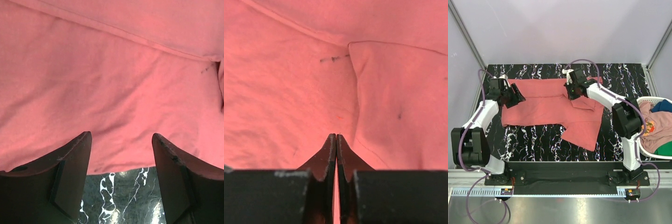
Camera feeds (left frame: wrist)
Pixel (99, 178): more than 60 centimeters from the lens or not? No
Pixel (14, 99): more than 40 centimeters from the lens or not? No
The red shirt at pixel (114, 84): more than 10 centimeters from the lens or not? Yes
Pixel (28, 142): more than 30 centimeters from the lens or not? No
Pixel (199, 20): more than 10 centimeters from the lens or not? Yes
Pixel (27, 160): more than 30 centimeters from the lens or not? No
